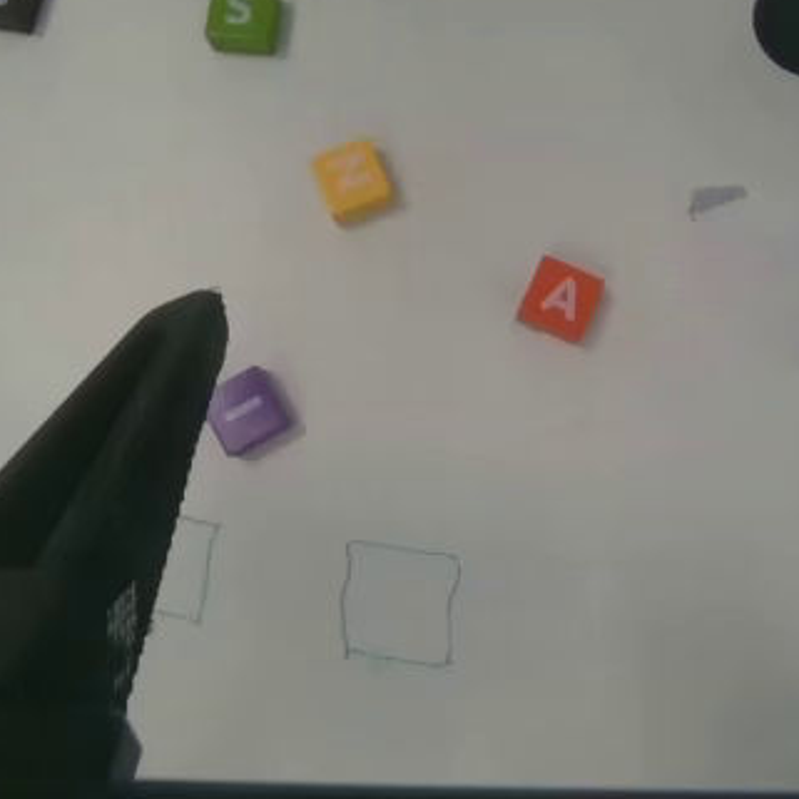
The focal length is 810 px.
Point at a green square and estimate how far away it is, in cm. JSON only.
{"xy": [247, 6], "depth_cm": 37.9}
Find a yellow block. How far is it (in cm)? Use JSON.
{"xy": [352, 177], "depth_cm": 36.6}
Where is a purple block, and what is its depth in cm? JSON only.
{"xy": [247, 414], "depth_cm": 35.2}
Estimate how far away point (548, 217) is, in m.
0.379
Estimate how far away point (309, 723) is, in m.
0.347
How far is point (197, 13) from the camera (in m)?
0.397
